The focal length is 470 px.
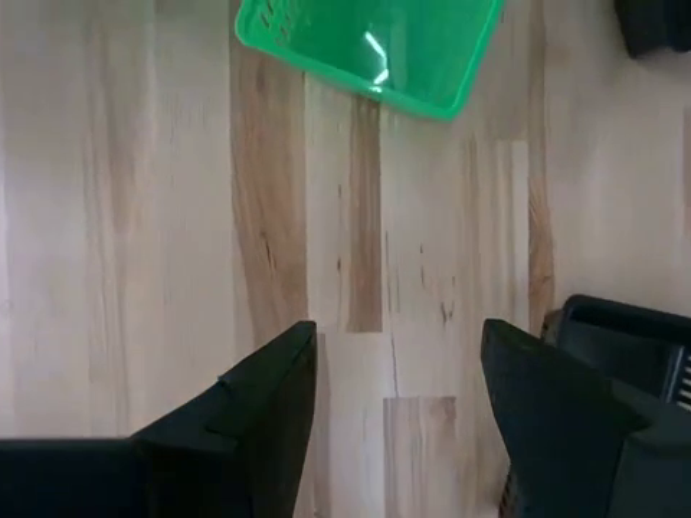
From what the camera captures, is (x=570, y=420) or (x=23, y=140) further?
(x=23, y=140)

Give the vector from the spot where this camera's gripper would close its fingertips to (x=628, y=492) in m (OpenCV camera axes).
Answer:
(0.021, 0.009, -0.052)

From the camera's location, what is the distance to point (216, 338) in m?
0.282

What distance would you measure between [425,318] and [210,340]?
129 millimetres

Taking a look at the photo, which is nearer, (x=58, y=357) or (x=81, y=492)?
(x=81, y=492)

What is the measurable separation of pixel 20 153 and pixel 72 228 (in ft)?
0.176

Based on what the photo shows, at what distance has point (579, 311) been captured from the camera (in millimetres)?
252

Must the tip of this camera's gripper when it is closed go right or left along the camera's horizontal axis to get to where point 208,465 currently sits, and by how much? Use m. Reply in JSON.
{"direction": "left", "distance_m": 0.028}

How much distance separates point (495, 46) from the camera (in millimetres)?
273

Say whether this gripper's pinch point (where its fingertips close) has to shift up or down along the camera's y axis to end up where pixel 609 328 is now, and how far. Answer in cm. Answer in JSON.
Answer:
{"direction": "down", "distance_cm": 2.1}

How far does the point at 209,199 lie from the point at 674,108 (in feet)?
0.931

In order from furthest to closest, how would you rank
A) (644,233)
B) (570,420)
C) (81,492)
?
(644,233), (570,420), (81,492)

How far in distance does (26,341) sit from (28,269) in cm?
4.3

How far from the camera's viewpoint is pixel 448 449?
0.279 meters

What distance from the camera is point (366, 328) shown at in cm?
27.9

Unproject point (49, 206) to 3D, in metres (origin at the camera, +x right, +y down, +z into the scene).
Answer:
(-0.176, -0.031, 0.283)

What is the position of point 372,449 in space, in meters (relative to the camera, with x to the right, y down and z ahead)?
(0.016, 0.116, 0.281)

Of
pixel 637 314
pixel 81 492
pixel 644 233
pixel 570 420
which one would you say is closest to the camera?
pixel 81 492

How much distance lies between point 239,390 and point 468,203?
0.755 feet

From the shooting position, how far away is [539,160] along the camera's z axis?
0.274m

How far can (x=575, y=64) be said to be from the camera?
0.272m

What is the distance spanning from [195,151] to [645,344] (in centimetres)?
29.4

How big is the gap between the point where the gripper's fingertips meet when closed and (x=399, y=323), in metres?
0.172

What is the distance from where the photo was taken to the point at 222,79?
0.913ft

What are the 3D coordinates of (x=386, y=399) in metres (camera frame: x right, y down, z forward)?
(0.025, 0.085, 0.280)

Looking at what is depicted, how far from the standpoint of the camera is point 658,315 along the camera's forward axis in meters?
0.222

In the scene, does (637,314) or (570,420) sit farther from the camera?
(637,314)
